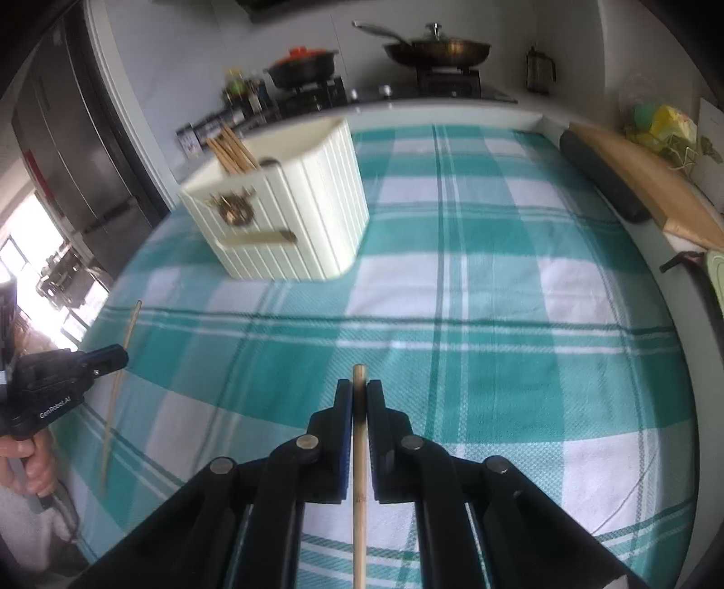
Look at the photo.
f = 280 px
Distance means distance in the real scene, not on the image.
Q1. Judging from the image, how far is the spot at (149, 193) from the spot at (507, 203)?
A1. 97.3 cm

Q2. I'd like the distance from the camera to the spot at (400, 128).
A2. 49.2 cm

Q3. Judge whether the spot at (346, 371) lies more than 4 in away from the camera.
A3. yes

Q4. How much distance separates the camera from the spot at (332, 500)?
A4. 6.2 cm

